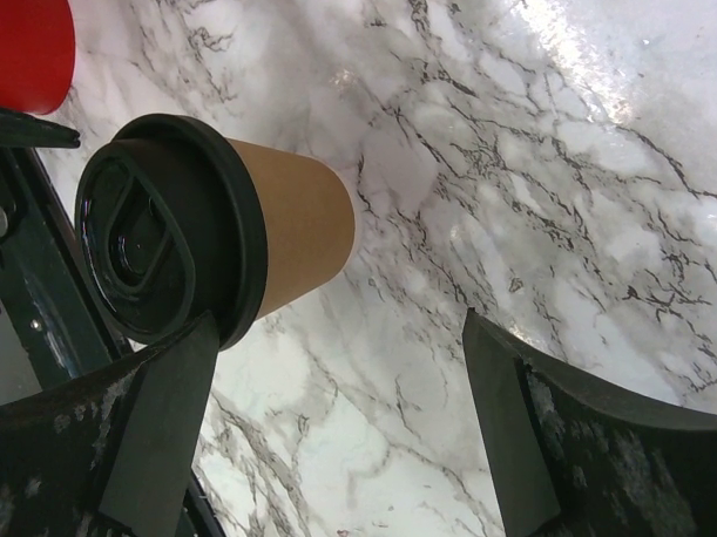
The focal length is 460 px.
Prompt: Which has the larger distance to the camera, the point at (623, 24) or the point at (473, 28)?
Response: the point at (473, 28)

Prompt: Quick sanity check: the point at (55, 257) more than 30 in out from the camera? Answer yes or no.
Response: no

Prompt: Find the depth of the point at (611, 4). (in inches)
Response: roughly 6.4 in

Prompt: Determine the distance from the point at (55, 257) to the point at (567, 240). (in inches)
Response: roughly 15.6 in

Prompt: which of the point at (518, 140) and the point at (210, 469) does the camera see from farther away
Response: the point at (210, 469)

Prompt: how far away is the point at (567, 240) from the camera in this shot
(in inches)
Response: roughly 7.2 in

